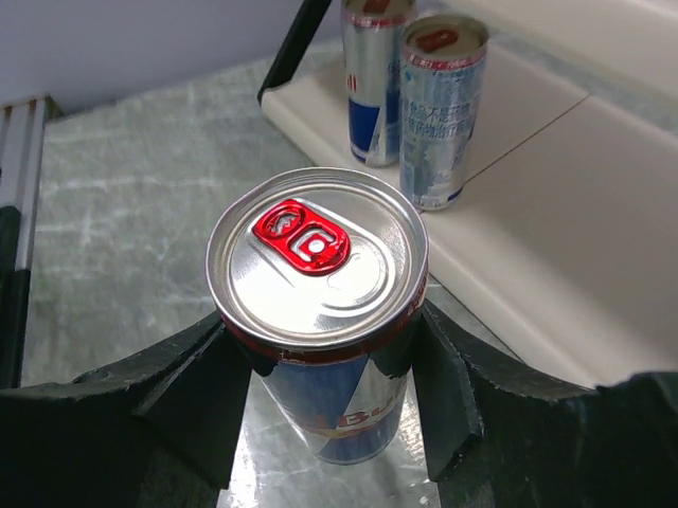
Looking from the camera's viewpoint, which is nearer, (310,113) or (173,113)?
(310,113)

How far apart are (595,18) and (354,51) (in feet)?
0.635

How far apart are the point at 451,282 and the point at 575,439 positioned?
0.925 ft

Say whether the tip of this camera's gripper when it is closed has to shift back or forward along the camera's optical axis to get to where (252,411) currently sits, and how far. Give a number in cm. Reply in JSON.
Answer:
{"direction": "forward", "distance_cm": 14.3}

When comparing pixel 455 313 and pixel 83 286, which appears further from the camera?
pixel 83 286

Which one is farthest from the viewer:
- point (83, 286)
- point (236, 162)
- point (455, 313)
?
point (236, 162)

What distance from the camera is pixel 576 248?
313 millimetres

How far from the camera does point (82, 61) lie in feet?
1.686

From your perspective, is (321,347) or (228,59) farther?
(228,59)

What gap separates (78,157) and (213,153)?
0.523ft

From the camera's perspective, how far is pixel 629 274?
0.973ft

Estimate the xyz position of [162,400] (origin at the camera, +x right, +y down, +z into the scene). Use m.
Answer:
(-0.033, 0.026, 0.073)

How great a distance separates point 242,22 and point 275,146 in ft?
0.715

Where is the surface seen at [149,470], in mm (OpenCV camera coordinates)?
(-34, 37, 70)

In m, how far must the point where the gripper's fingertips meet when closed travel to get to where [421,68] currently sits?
0.168

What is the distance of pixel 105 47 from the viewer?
1.674ft

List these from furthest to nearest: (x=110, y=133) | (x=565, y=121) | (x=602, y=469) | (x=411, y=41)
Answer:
(x=110, y=133) > (x=565, y=121) > (x=411, y=41) > (x=602, y=469)

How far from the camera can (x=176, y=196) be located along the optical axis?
1.364 ft

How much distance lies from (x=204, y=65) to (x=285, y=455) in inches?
20.04

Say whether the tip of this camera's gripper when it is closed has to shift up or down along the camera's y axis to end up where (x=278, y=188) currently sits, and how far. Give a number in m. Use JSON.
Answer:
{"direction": "up", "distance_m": 0.035}

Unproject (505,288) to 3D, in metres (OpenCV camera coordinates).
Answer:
(0.114, 0.026, 0.299)

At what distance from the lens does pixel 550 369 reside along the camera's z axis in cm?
27.3

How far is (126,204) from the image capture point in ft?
1.362

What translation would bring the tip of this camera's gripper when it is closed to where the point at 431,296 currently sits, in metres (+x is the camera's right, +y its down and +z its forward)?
(0.073, 0.017, 0.181)

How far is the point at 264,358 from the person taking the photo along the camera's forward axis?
9.2 centimetres

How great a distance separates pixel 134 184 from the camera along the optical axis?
430 mm

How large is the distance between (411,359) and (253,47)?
1.845 ft
